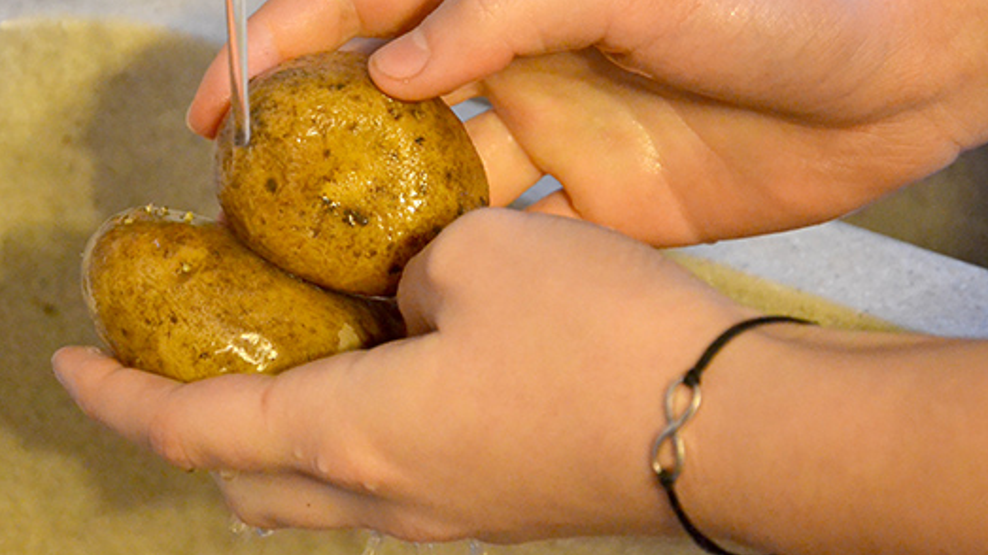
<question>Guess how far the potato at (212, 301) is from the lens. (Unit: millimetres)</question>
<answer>Close to 437 millimetres.</answer>
